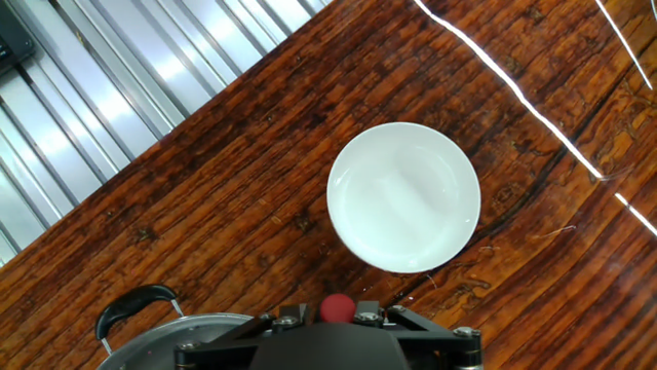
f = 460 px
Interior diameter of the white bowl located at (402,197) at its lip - 5.6 inches
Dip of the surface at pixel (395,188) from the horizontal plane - 4 degrees
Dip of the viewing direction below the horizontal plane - 79 degrees
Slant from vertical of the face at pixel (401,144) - 29 degrees
